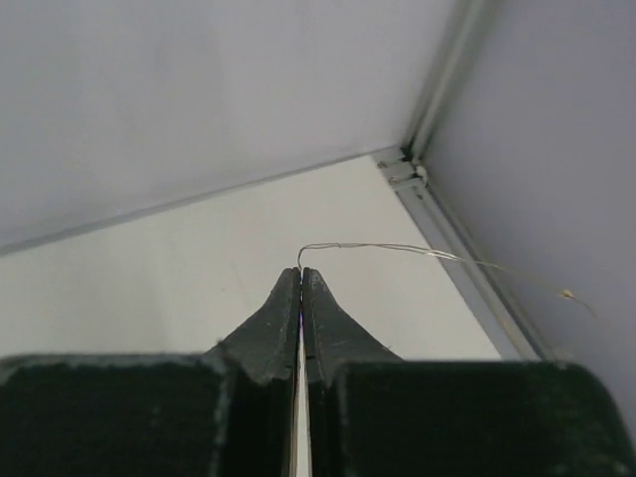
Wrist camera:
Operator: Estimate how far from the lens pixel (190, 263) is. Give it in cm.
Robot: 47.9 centimetres.
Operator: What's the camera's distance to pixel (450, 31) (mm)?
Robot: 484 millimetres.
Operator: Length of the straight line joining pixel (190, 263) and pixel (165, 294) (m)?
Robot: 0.044 metres.
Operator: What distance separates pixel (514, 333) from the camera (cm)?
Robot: 49.3 centimetres.
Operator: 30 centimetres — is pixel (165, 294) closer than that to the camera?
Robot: No.
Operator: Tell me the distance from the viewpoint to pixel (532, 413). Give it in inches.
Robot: 1.2 inches.
